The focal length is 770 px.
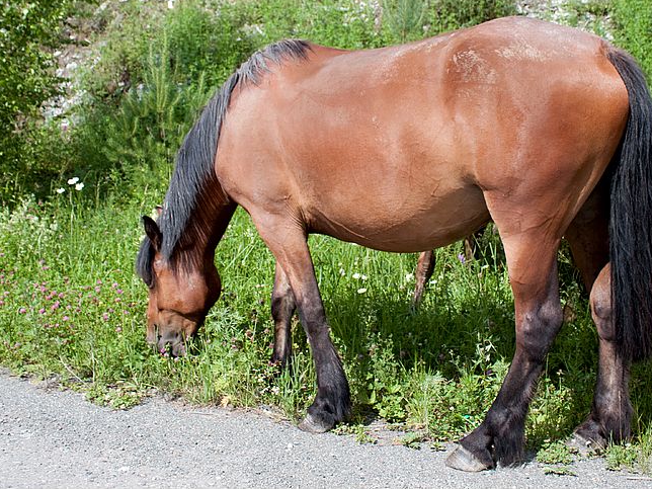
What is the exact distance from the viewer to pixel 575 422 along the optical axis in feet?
14.1

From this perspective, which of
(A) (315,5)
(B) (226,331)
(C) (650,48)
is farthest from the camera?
(A) (315,5)

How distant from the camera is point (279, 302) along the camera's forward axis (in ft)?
16.9

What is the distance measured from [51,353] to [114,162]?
4800mm

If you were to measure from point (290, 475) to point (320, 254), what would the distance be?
9.98 ft

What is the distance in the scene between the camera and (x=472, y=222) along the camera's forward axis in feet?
12.7

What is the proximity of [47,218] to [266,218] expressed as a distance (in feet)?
14.0

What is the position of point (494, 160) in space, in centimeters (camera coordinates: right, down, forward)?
(78, -39, 350)

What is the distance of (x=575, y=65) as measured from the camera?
11.4 ft

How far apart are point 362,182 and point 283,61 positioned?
1023 millimetres

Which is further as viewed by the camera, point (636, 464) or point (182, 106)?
point (182, 106)

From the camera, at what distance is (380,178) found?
3.90 metres

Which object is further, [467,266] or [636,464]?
[467,266]

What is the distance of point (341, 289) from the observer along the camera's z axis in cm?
600

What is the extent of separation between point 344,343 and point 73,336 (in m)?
1.95

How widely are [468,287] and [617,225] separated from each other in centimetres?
217

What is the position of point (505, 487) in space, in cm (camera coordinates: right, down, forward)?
(84, 113, 356)

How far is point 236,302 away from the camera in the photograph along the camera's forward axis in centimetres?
585

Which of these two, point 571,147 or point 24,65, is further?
point 24,65

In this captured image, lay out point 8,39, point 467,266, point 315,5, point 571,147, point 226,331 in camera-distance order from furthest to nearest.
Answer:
point 315,5
point 8,39
point 467,266
point 226,331
point 571,147

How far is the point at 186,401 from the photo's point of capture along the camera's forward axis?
486 centimetres

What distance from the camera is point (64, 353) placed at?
212 inches

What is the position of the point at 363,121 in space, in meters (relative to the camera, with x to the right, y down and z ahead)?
(0.19, -0.63, 3.90)
